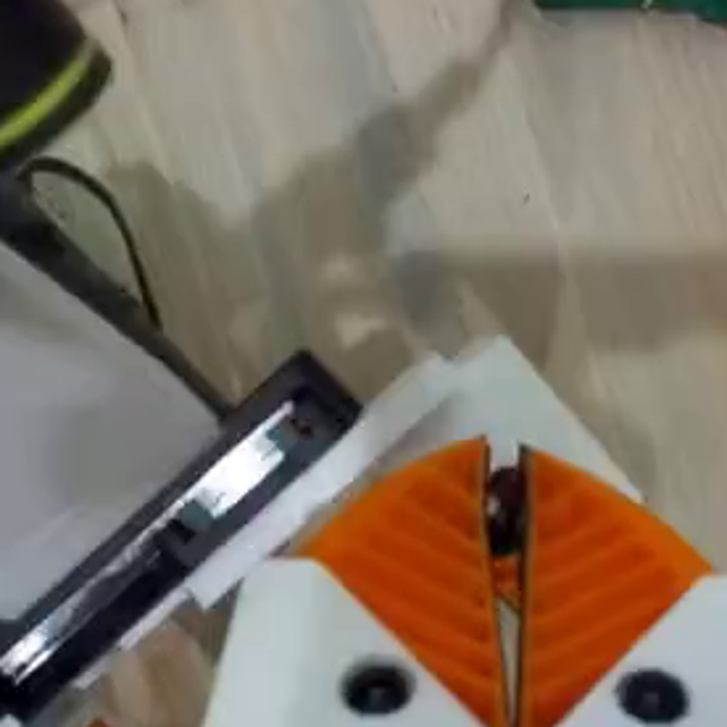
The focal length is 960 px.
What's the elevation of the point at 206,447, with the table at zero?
7.4 inches
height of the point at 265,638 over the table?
11.2 inches
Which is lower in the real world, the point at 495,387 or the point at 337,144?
the point at 337,144
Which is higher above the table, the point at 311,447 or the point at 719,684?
the point at 719,684
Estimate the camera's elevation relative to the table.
15.0 inches
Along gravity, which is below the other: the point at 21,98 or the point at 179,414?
the point at 179,414
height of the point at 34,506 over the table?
8.5 inches
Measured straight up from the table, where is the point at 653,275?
0.0 inches
